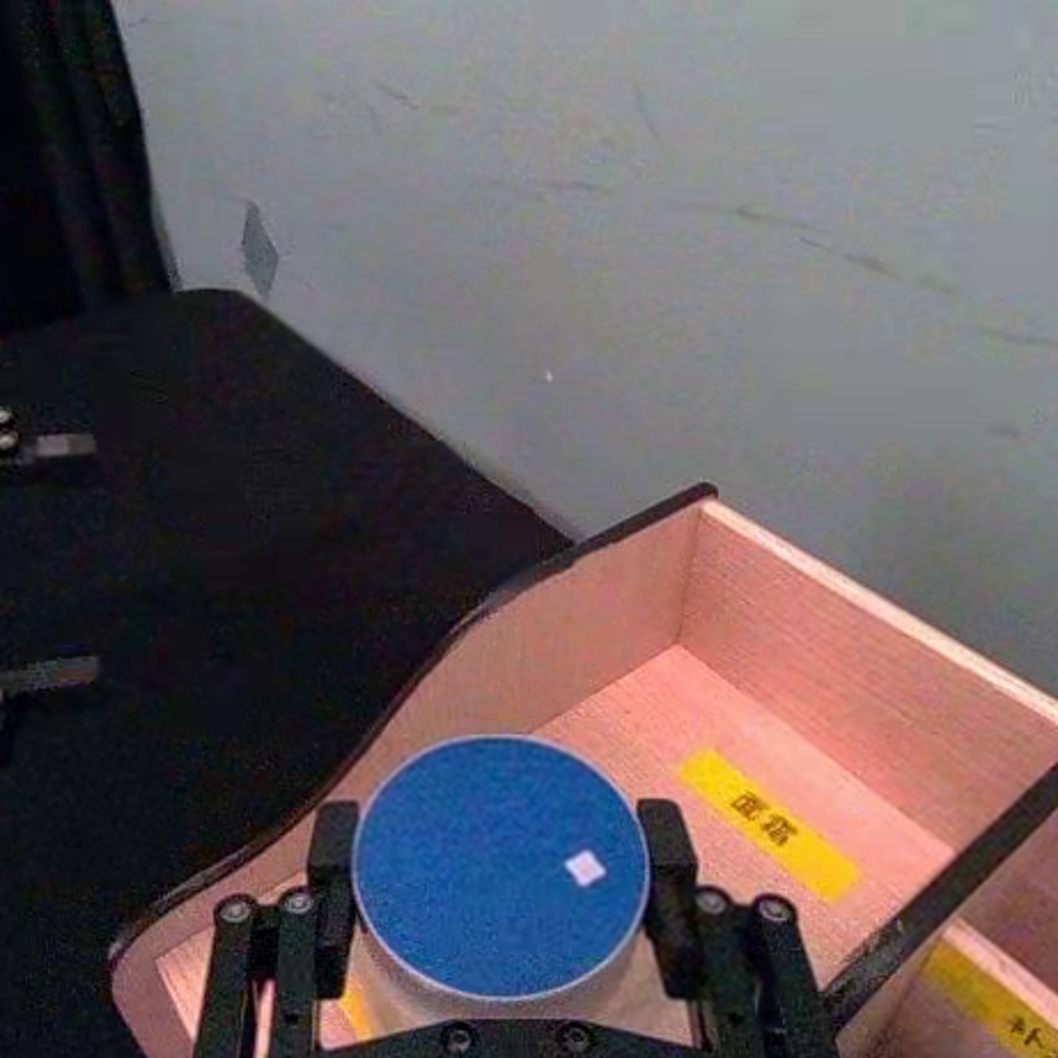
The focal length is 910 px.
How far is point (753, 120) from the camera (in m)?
0.287
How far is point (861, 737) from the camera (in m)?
0.233
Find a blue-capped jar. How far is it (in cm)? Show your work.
Position in the image: (499, 866)
Endpoints: (354, 869), (648, 869)
Size in the image = 648 - 354 = 294 px
Actual size ≈ 4.6 cm
Depth = focal length × actual size / size in the image = 910 × 4.6 / 294 = 14.2 cm
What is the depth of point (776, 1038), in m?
0.117
